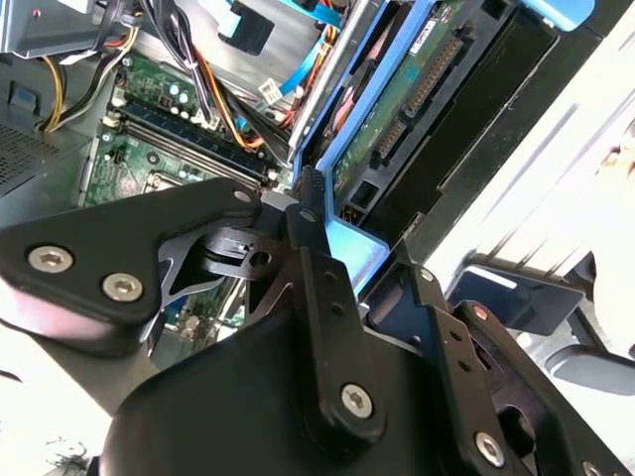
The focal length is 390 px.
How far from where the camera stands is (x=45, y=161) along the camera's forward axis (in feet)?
1.02

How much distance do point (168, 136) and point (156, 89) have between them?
4.2 centimetres

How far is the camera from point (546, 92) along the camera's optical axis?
18.9cm

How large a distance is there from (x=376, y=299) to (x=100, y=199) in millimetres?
358

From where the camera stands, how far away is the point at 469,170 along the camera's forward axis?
0.686 feet

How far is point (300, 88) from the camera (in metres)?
0.29

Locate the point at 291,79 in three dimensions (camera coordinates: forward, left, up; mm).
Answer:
(299, 19, 119)

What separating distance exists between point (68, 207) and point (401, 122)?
1.247 ft

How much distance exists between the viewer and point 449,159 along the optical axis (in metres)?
0.12

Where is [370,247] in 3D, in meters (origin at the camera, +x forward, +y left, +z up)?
(0.128, -0.018, -0.004)

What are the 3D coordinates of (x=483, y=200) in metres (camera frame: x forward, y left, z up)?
(0.409, -0.175, 0.036)

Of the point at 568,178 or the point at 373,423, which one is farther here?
the point at 568,178

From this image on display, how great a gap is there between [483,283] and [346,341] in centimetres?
42.2

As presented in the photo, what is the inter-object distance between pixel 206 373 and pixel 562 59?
20.6 cm

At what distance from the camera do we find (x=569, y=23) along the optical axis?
104 mm

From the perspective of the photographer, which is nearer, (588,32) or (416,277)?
(416,277)

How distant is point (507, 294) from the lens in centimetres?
46.1

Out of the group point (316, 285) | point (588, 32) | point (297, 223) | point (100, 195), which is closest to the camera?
point (316, 285)

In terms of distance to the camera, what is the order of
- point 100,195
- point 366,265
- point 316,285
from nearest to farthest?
point 316,285
point 366,265
point 100,195

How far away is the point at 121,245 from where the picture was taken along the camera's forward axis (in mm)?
75

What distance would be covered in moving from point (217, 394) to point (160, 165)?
0.35 meters

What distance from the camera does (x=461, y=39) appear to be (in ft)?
0.36

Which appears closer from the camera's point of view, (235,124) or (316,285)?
(316,285)
